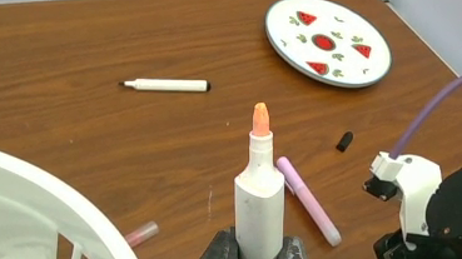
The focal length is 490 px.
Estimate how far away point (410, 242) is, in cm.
39.5
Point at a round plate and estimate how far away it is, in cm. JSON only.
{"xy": [317, 35], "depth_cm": 76.9}
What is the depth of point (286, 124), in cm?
63.2
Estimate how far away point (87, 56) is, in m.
0.597
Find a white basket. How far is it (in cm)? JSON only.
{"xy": [19, 210], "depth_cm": 31.9}
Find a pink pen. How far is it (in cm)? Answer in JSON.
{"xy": [299, 189], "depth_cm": 54.9}
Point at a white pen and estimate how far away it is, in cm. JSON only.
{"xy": [144, 83], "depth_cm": 59.2}
